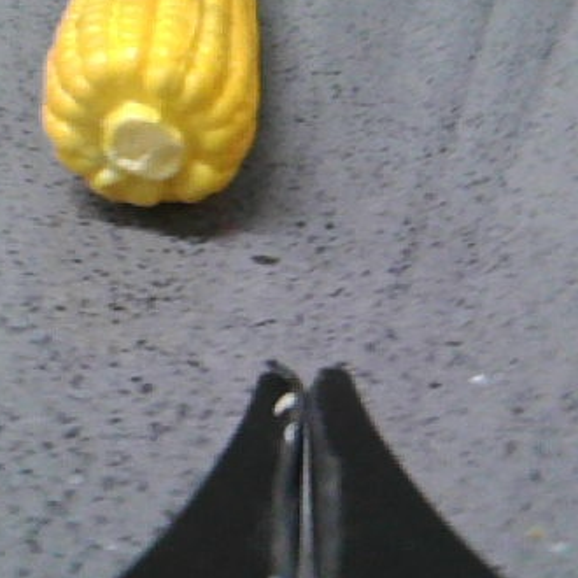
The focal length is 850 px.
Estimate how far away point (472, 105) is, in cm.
28.5
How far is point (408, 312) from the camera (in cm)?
20.0
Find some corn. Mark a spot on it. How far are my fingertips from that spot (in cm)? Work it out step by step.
Where the fingertips would meet: at (311, 430), depth ≈ 11.7 cm
Corn: at (153, 58), depth ≈ 18.2 cm
Forward = object depth - fingertip depth = 18.2 - 11.7 = 6.5 cm
Right of the fingertips ≈ -3.3 cm
Down from the fingertips ≈ -6.1 cm
Total distance = sqrt(forward^2 + right^2 + down^2) = sqrt(6.5^2 + (-3.3)^2 + (-6.1)^2) = 9.5 cm
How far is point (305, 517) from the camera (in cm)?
10.8
